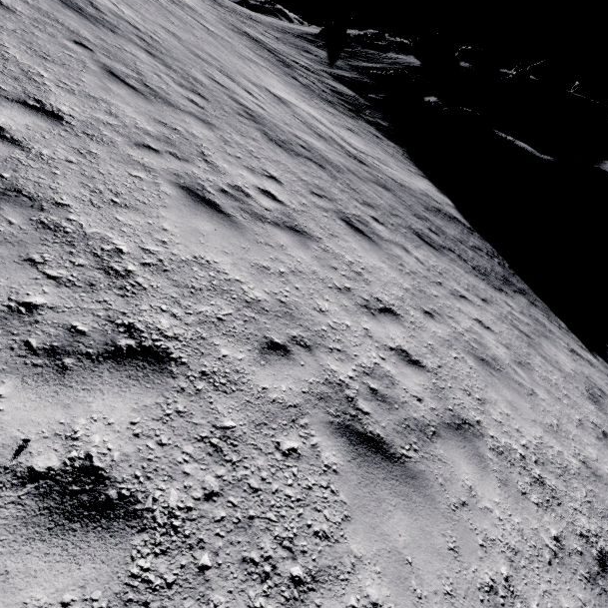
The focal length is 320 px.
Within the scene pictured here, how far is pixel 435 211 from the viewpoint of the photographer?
15.6 metres

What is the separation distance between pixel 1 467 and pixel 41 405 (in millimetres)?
382

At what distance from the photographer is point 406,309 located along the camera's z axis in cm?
610

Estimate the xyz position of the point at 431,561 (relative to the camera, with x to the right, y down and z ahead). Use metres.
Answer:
(1.08, 2.18, 2.69)

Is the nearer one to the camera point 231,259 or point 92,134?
point 231,259

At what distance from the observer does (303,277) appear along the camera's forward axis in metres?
4.91

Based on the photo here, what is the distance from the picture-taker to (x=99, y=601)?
1582 millimetres

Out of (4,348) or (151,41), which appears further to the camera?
(151,41)

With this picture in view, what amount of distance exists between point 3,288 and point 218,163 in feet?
15.5

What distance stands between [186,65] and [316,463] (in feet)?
42.5

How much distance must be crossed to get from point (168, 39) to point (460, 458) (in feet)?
52.0

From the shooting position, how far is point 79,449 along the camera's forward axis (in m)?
1.97

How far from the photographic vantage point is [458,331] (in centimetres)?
670

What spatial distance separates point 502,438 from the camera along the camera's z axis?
4644 mm

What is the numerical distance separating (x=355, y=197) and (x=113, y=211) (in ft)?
26.2

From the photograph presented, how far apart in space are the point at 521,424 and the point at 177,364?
550cm

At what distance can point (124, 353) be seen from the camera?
2553 mm

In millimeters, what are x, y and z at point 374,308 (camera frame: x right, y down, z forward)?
(1207, 87, 5430)

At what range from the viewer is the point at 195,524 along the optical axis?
201 cm

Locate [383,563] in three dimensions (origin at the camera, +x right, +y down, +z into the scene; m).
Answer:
(0.62, 2.01, 2.46)

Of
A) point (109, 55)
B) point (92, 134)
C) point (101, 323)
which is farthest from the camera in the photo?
point (109, 55)

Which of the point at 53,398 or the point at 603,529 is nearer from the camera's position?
the point at 53,398

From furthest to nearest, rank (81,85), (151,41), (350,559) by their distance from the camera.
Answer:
(151,41) > (81,85) > (350,559)
